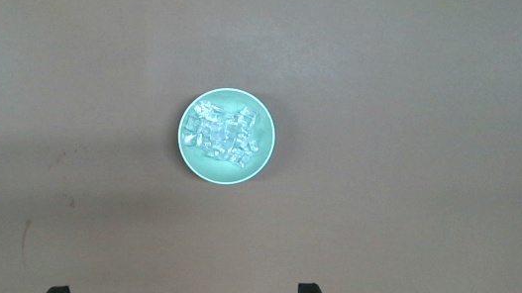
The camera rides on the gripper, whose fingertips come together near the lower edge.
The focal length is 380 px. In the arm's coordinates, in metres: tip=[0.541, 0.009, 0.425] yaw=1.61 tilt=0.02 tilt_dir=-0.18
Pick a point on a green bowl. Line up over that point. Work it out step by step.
Green bowl: pixel (215, 170)
Where the gripper would land: (201, 154)
Offset right in the image ≈ 0.019 m
Offset up in the image ≈ -0.025 m
Image right, in the arm's axes = (cos(yaw), sin(yaw)) = (cos(1.61), sin(1.61)) = (-0.039, 0.999)
Image up, in the arm's axes = (-sin(yaw), cos(yaw)) = (-0.999, -0.039)
Move = offset right × image right + offset up × image up = 0.019 × (-0.039, 0.999) + (-0.025) × (-0.999, -0.039) = (0.024, 0.020) m
Target = tip + move = (0.541, 0.009) + (0.024, 0.020) = (0.565, 0.029) m
Length of the move = √(0.024² + 0.020²) = 0.031 m
Lined up before moving (within 0.02 m)? 0.031 ≥ 0.02, so no
